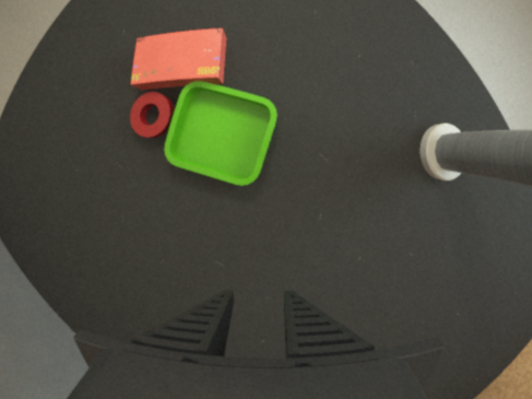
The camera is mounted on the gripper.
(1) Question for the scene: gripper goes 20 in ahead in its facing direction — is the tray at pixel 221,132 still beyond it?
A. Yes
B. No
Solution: B
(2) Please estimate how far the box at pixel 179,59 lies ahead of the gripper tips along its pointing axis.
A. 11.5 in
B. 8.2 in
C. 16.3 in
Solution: B
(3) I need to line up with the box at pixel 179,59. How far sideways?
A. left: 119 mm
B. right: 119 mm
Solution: A
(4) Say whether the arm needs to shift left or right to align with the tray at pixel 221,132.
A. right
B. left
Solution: B
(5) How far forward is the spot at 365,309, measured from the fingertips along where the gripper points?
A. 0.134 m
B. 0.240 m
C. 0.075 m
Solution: B
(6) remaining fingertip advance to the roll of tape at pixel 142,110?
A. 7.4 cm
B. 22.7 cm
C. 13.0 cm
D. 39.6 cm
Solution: B
